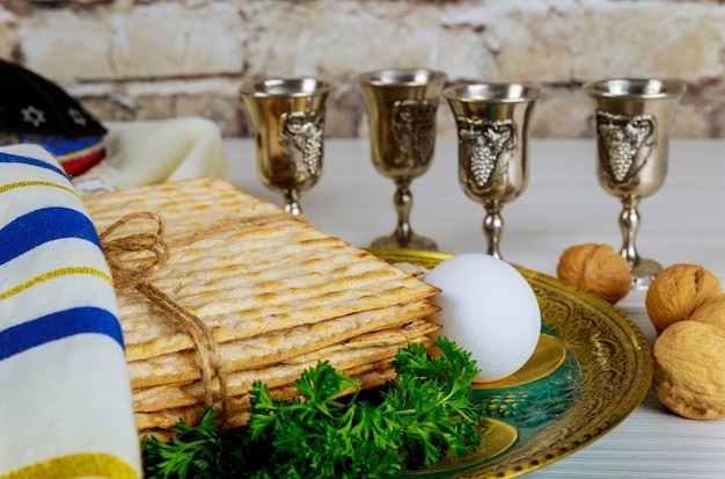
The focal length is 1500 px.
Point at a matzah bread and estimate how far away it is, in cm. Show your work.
Position in the image: (253, 299)
Edges: (117, 289), (437, 327)
Span in pixels = sqrt((437 - 117)^2 + (327 - 289)^2) = 322 px
Physical span: about 14.0 cm
Depth = focal length * physical span / span in pixels = 1500 * 14.0 / 322 = 65.2 cm
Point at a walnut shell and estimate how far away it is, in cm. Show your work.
Position in the image: (595, 270)
Edges: (561, 256), (630, 284)
Span in pixels = sqrt((630 - 561)^2 + (284 - 256)^2) = 74 px
Physical span: about 3.9 cm
Depth = focal length * physical span / span in pixels = 1500 * 3.9 / 74 = 79.1 cm
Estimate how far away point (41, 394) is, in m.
0.554
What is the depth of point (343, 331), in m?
0.635
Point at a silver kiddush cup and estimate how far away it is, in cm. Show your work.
Position in the image: (634, 151)
Edges: (631, 79), (634, 288)
Span in pixels = sqrt((634 - 631)^2 + (288 - 79)^2) = 209 px
Physical span: about 11.6 cm
Depth = focal length * physical span / span in pixels = 1500 * 11.6 / 209 = 83.3 cm
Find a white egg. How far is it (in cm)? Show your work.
Position in the image: (487, 312)
Edges: (452, 258), (520, 368)
Span in pixels = sqrt((520 - 452)^2 + (368 - 258)^2) = 129 px
Physical span: about 5.9 cm
Depth = focal length * physical span / span in pixels = 1500 * 5.9 / 129 = 68.6 cm
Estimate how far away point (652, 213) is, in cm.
100.5
